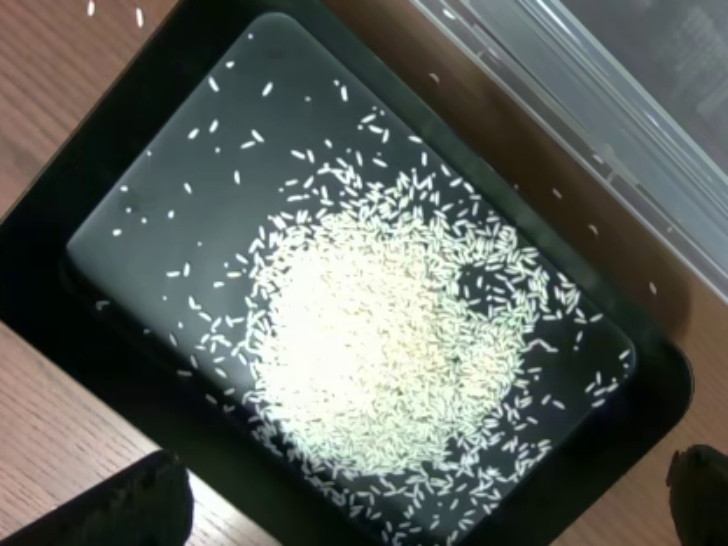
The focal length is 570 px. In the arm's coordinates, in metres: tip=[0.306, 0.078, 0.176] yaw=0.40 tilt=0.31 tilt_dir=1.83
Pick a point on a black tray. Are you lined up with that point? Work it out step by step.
Black tray: pixel (42, 284)
Spot straight below the gripper: (407, 291)
Offset right in the image ≈ -0.169 m
Offset up in the image ≈ 0.003 m
Image right, in the arm's axes = (cos(yaw), sin(yaw)) = (cos(0.40), sin(0.40)) = (0.921, 0.389)
Image up, in the arm's axes = (-sin(yaw), cos(yaw)) = (-0.389, 0.921)
Move = offset right × image right + offset up × image up = -0.169 × (0.921, 0.389) + 0.003 × (-0.389, 0.921) = (-0.157, -0.063) m
Target = tip + move = (0.306, 0.078) + (-0.157, -0.063) = (0.149, 0.015) m
Length of the move = √((-0.157)² + (-0.063)²) = 0.169 m
Lined up (within 0.02 m)? 0.169 ≥ 0.02, so no
